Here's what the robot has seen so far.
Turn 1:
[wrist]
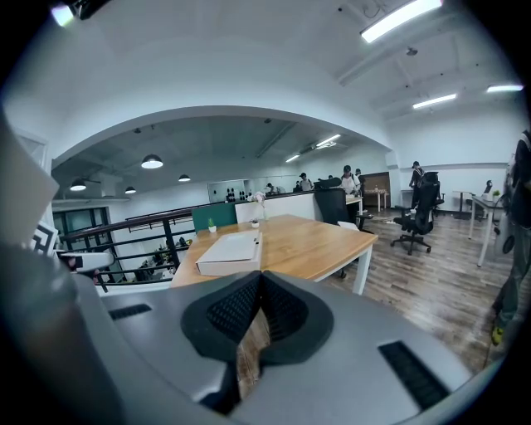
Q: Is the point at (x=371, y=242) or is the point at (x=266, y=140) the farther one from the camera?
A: The point at (x=266, y=140) is the farther one.
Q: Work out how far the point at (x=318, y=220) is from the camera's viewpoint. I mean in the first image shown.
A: It's 1.69 m away.
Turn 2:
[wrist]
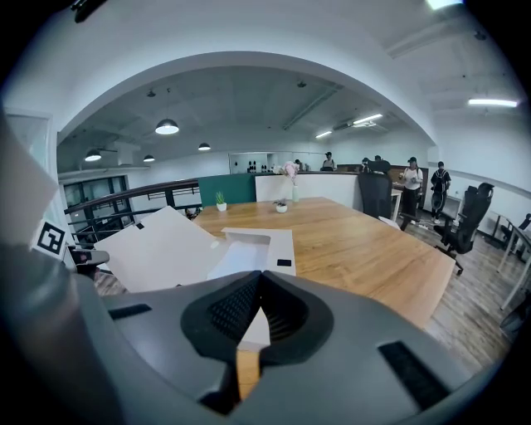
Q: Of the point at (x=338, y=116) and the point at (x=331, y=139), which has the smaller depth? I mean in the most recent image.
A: The point at (x=338, y=116).
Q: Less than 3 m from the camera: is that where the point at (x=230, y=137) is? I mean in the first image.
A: Nope
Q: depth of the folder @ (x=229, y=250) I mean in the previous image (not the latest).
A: Depth: 0.51 m.
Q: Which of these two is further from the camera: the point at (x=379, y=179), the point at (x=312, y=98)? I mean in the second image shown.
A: The point at (x=312, y=98) is farther.
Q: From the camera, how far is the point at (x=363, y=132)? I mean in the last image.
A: It's roughly 3.96 m from the lens.
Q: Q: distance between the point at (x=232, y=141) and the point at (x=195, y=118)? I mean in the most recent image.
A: 1.93 m
